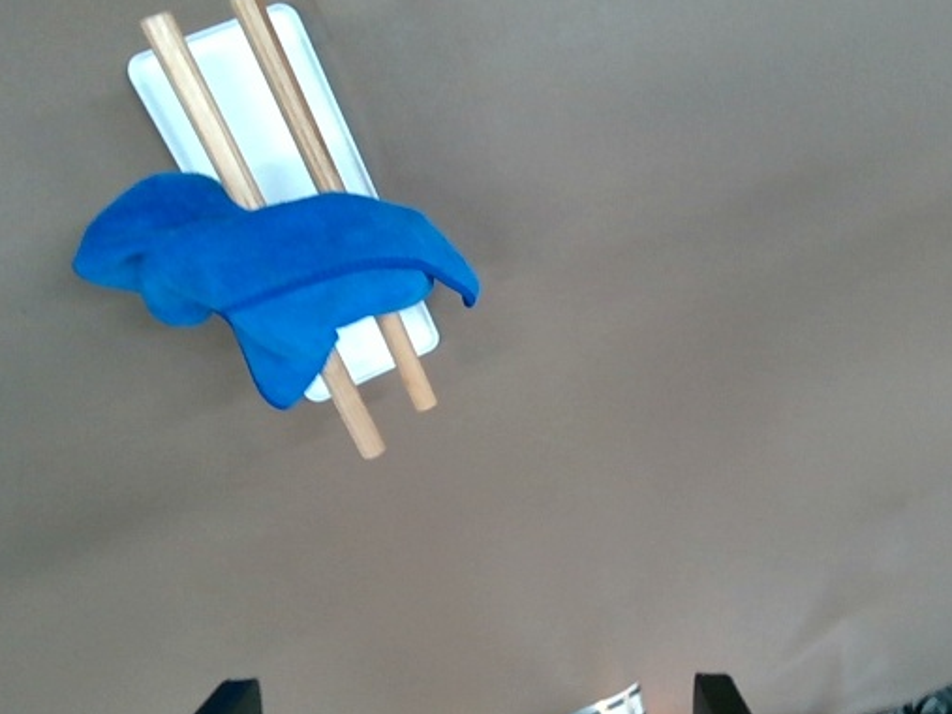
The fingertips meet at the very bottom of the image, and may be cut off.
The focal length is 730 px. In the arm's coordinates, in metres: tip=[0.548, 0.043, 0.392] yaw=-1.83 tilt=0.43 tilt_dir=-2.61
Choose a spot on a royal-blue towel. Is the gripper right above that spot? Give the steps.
Royal-blue towel: pixel (290, 273)
Spot straight below the gripper: (336, 304)
Error right in the picture ≈ -0.029 m
Error up in the picture ≈ 0.053 m
Picture right, in the arm's axes = (cos(yaw), sin(yaw)) = (cos(-1.83), sin(-1.83)) = (-0.256, -0.967)
Picture up, in the arm's axes = (-sin(yaw), cos(yaw)) = (0.967, -0.256)
Move = error right × picture right + error up × picture up = -0.029 × (-0.256, -0.967) + 0.053 × (0.967, -0.256) = (0.059, 0.014) m
Goal = tip + move = (0.548, 0.043) + (0.059, 0.014) = (0.607, 0.057) m
Distance to move = √(0.059² + 0.014²) = 0.061 m
Lined up (within 0.02 m)? 0.061 ≥ 0.02, so no
